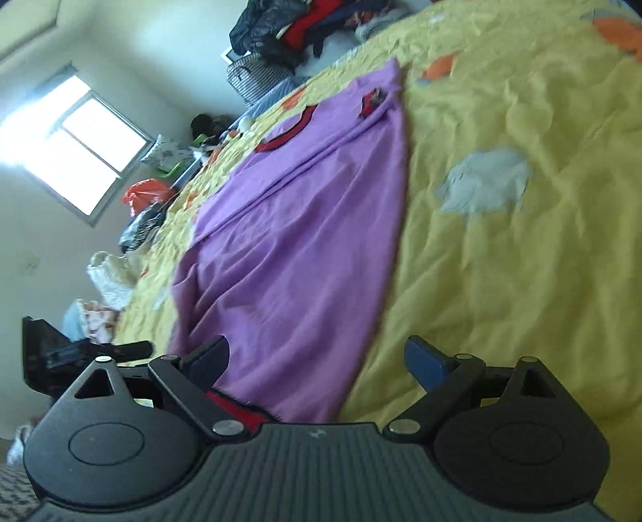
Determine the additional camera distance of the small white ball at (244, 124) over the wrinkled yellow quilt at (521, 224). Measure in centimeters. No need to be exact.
Approximately 76 cm.
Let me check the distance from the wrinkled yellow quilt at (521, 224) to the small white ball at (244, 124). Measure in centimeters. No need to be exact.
Approximately 96 cm.
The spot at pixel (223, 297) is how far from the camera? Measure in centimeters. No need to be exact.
Approximately 31 cm.
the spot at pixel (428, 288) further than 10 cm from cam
Yes.
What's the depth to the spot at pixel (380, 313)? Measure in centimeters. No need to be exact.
Approximately 18 cm.
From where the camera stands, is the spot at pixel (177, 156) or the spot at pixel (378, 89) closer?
The spot at pixel (378, 89).
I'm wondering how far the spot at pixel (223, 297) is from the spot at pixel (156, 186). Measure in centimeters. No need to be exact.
Approximately 165 cm.
